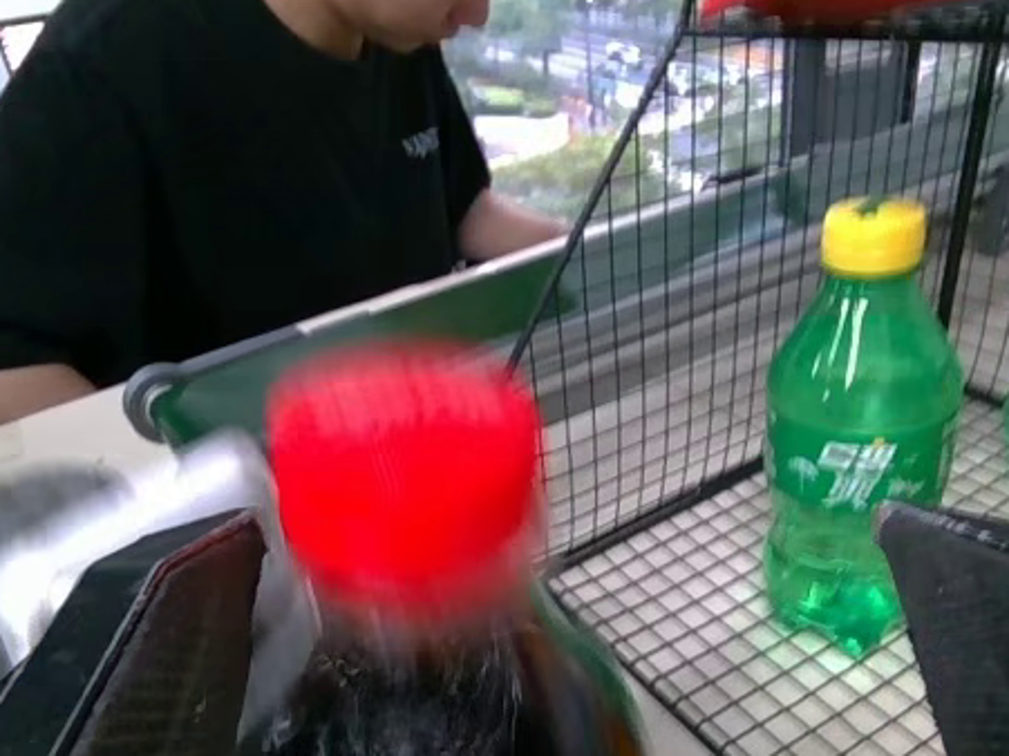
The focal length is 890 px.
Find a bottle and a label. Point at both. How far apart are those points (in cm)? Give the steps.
Bottle: at (866, 379), depth ≈ 26.1 cm
Label: at (822, 468), depth ≈ 27.4 cm
Difference across the image ≈ 2.7 cm
Depth difference = 27.4 - 26.1 = 1.3 cm
Distance = √(difference across the image² + depth difference²) = √(2.7² + 1.3²) = 3.0 cm
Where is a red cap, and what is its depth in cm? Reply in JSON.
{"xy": [401, 443], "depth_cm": 9.2}
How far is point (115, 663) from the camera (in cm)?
6.4
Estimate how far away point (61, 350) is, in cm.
65.5
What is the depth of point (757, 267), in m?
0.474
